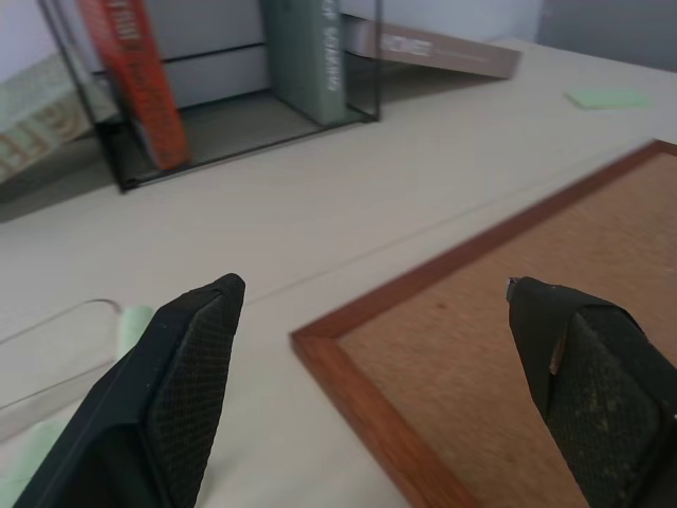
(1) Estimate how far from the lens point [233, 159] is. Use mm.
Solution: Approx. 460 millimetres.
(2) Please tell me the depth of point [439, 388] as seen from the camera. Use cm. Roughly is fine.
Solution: Approx. 21 centimetres.
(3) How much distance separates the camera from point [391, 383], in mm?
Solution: Approx. 213 millimetres.
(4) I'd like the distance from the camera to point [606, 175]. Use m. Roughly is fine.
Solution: Approx. 0.37 metres.
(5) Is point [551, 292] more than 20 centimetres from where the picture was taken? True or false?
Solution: False.
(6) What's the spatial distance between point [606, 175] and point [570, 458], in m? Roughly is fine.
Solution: Approx. 0.38 metres.
